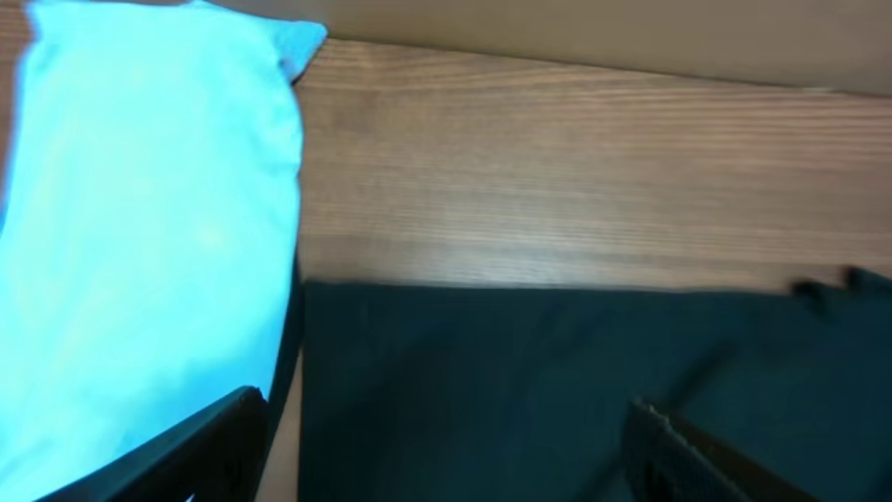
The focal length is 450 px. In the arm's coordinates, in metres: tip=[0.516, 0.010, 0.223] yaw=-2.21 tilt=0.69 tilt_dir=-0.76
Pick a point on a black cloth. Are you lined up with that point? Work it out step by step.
Black cloth: pixel (471, 384)
Spot straight below the gripper: (412, 371)
Gap right in the picture ≈ 0.042 m
Gap up in the picture ≈ -0.008 m
Picture right, in the arm's axes = (cos(yaw), sin(yaw)) = (cos(-2.21), sin(-2.21)) = (-0.597, -0.803)
Picture up, in the arm's axes = (-sin(yaw), cos(yaw)) = (0.803, -0.597)
Move = gap right × picture right + gap up × picture up = 0.042 × (-0.597, -0.803) + (-0.008) × (0.803, -0.597) = (-0.031, -0.029) m
Goal = tip + move = (0.516, 0.010) + (-0.031, -0.029) = (0.485, -0.019) m
Distance to move = √((-0.031)² + (-0.029)²) = 0.042 m
Lined up (within 0.02 m)? 0.042 ≥ 0.02, so no
